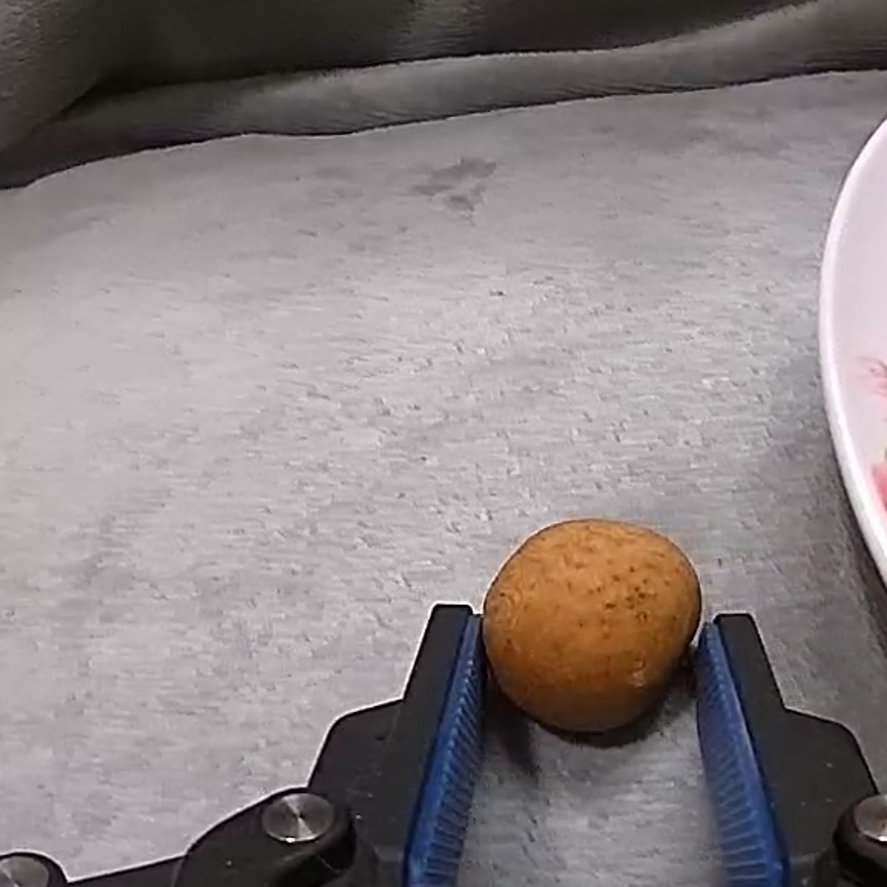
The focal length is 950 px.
(1) If the image were rotated a full 360 degrees, which side would the brown fruit at column 594, row 611 be on, left or right?
Solution: right
(2) Pushing it away from the image centre, which direction does the brown fruit at column 594, row 611 go: left or right?
Solution: right
